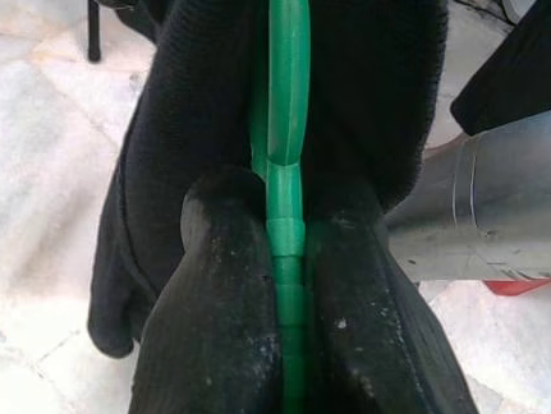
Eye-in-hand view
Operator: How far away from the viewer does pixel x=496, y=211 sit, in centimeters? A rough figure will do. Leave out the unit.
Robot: 32
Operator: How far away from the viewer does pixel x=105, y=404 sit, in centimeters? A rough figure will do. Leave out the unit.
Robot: 69
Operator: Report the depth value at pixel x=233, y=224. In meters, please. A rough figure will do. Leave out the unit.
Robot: 0.07
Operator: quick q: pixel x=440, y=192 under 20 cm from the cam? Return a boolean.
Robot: false
